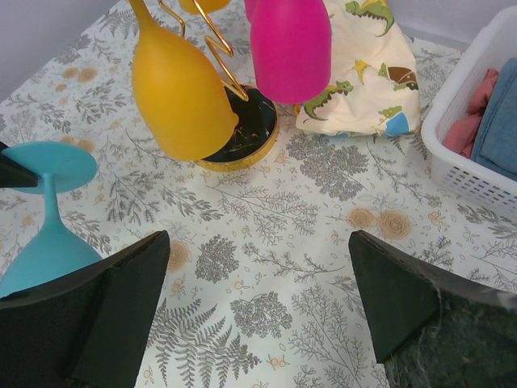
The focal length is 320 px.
To tow the white slotted basket at (451,165) closer to the centre of the photo, which side of it should the rope be tied to, right or left?
Answer: left
If the camera had to face away from the blue cloth at (494,151), which way would it rotate, left or right?
Answer: left
